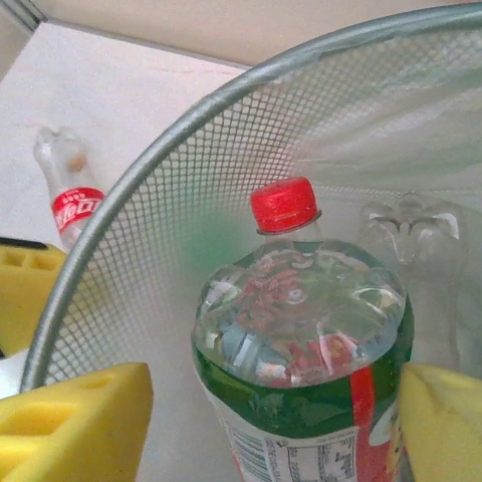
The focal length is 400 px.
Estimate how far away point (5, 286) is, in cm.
16.8
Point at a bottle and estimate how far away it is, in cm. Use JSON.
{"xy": [76, 196], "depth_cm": 44.8}
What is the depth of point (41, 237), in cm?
52.0
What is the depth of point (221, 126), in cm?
15.0
